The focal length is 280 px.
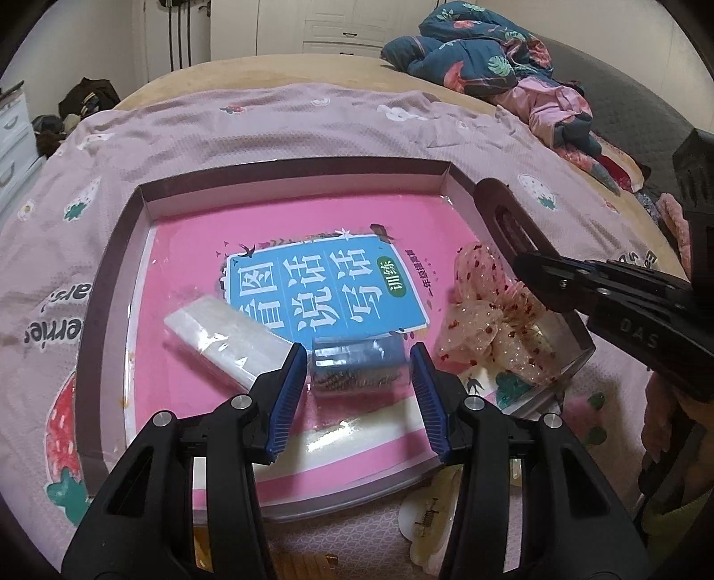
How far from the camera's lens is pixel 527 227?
14.9 cm

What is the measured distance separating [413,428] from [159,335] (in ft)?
0.522

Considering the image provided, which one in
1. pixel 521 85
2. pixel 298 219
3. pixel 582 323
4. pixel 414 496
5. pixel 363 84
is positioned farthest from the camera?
pixel 521 85

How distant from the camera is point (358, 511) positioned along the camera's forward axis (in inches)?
3.92

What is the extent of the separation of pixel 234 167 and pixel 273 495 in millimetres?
228

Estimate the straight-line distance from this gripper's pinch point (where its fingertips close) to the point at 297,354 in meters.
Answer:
0.032

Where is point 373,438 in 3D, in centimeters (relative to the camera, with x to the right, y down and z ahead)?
(0.9, 7.9, 12.5)

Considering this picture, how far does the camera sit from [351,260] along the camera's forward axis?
19.3 cm

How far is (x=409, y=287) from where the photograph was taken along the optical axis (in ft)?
0.616

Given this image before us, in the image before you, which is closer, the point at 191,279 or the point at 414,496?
the point at 414,496

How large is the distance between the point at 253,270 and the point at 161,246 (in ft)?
0.287

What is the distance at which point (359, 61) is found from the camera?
39.69 inches

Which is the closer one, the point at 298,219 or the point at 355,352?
the point at 355,352

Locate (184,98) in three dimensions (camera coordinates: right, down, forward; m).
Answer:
(-0.342, -0.369, 0.370)

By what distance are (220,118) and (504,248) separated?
1.266ft

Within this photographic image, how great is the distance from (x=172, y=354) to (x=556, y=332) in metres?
0.264

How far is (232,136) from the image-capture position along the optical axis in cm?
26.6

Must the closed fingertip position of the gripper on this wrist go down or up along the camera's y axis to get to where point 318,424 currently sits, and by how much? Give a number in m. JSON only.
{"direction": "down", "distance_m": 0.036}

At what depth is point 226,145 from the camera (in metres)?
0.261

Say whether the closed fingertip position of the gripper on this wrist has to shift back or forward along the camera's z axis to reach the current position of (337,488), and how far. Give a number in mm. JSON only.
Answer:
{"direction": "back", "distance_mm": 26}

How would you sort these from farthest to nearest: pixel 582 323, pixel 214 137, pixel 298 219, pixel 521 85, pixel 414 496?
pixel 521 85
pixel 214 137
pixel 298 219
pixel 582 323
pixel 414 496

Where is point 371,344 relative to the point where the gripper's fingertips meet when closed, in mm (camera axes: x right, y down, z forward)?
(7, -9, -13)

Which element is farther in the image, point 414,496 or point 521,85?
point 521,85

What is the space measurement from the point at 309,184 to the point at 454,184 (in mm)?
148

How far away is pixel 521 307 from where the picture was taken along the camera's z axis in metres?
0.161

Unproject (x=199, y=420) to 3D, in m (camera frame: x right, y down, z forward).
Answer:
(-0.051, 0.044, 0.071)

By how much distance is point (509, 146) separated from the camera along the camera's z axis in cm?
40.0
